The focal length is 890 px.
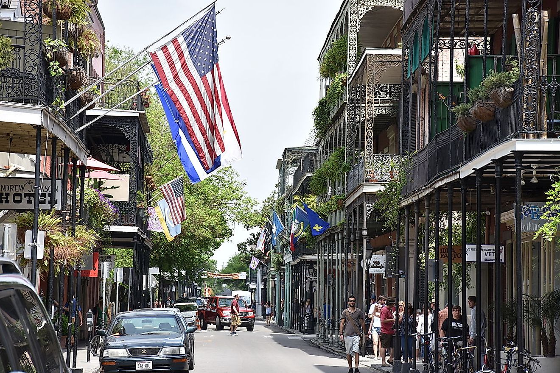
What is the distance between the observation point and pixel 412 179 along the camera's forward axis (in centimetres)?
2162

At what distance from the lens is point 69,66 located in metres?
26.2

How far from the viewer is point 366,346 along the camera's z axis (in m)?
30.1

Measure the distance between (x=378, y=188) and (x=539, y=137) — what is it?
50.0 ft

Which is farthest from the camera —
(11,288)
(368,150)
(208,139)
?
(368,150)

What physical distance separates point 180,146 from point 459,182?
6.10m

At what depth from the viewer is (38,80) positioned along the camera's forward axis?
50.5 ft

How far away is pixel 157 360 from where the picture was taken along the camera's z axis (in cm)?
1733

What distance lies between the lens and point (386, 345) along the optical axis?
79.6ft

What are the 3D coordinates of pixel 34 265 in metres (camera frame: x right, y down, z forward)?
(-3.94, 1.27, 14.20)

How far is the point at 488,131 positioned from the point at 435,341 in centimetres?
527

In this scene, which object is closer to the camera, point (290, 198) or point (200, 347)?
point (200, 347)

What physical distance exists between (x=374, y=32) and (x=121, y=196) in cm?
1191

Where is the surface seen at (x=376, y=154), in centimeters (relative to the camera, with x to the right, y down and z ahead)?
(334, -111, 3083)

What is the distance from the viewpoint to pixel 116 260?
48.5 metres

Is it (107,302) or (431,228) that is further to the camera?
(107,302)

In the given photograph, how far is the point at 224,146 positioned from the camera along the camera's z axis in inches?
747

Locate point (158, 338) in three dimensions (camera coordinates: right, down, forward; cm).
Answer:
(-245, 306, 1788)

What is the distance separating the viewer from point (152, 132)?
49312mm

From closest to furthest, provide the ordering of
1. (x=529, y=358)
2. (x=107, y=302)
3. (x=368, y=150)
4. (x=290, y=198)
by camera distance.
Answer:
(x=529, y=358) → (x=368, y=150) → (x=107, y=302) → (x=290, y=198)

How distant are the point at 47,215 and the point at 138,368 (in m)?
3.49

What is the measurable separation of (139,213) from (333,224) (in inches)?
431

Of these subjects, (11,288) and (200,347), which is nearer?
(11,288)
